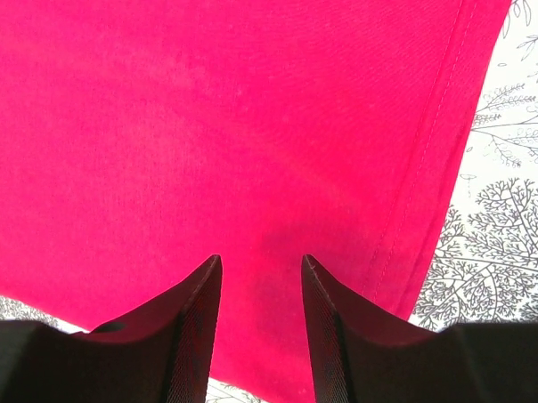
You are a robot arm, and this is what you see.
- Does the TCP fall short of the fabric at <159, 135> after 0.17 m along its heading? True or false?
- False
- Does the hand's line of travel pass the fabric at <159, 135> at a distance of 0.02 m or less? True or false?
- False
